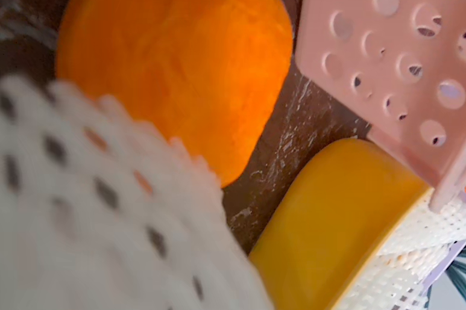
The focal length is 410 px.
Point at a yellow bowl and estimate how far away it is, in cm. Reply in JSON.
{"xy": [352, 194], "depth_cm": 22.0}
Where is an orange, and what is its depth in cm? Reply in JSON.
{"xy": [175, 38], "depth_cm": 8.1}
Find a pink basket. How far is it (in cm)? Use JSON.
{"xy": [465, 0], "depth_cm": 10.6}
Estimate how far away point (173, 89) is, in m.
0.085
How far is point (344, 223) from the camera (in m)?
0.218
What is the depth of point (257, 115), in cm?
10.8
